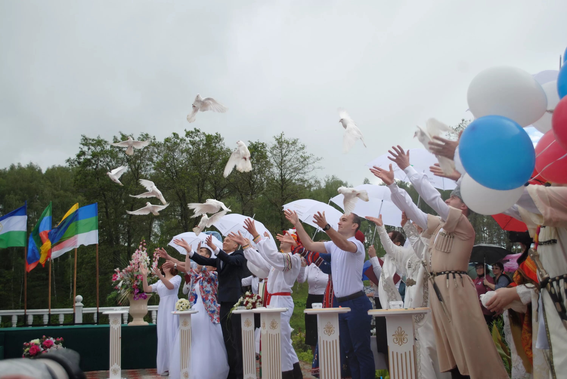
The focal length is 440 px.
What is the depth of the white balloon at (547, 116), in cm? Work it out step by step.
Edge pixels: (554, 80), (542, 132)
True span ≈ 32.8 cm
Span in pixels = √((554 - 542)² + (132 - 80)²) = 53 px
Depth = focal length · true span / span in pixels = 440 · 32.8 / 53 = 272.3 cm
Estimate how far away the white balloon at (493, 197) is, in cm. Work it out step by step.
Edge pixels: (458, 181), (521, 195)
True span ≈ 36.5 cm
Span in pixels = √((521 - 458)² + (195 - 181)²) = 65 px
Depth = focal length · true span / span in pixels = 440 · 36.5 / 65 = 247.1 cm
